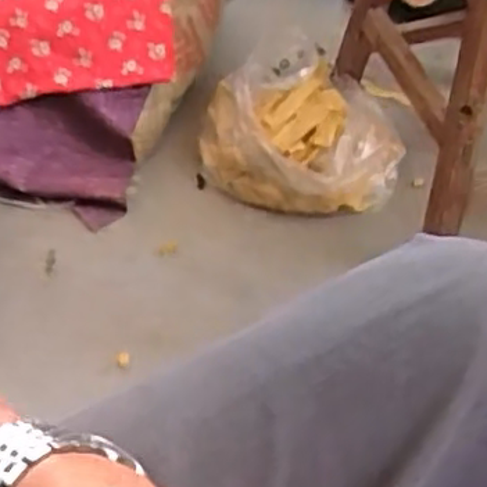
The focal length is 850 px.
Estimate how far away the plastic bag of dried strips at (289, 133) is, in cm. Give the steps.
Endpoints: (198, 147), (404, 147)
Real size ≈ 27.8 cm
Apparent size = 404 − 198 = 206 px
Distance from the camera = focal length × real size / apparent size = 850 × 27.8 / 206 = 114.7 cm
